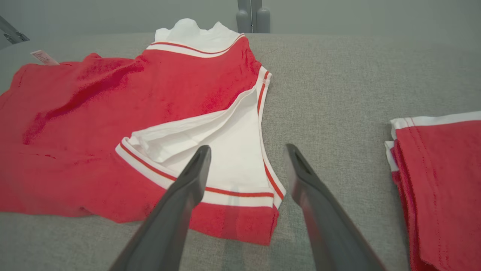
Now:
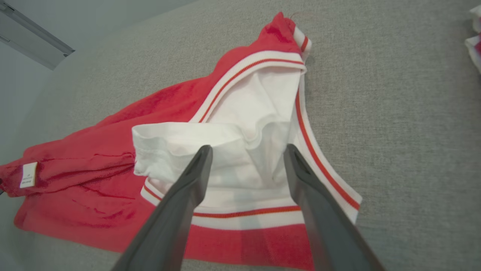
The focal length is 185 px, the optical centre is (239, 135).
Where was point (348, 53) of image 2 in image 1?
[302, 133]
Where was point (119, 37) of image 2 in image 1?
[84, 48]
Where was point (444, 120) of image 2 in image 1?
[363, 204]
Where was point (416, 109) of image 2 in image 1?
[345, 193]
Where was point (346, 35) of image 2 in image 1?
[303, 116]
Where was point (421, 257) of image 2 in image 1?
out of view
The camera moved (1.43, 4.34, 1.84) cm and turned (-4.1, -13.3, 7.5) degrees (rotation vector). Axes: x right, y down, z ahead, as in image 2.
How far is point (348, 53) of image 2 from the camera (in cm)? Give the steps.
In image 1: (302, 133)
Lens distortion: small
With the camera's turn undone = (302, 133) rotated by (4.1, 13.3, -7.5) degrees = (354, 106)
Parallax in y = 106 - 53 = 53 px
Pixels from centre = 106 - 135 = -29 px
Depth = (focal length · move down - pixels from centre · move ahead) / parallax = (185 · 4.34 - (-29) · 1.84) / 53 = (802.9 - (-53.36)) / 53 = 856.26 / 53 = 16.2 cm
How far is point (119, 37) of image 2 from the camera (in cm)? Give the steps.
In image 1: (84, 48)
Lens distortion: too large to triangulate
Estimated depth ≈ 36.1 cm
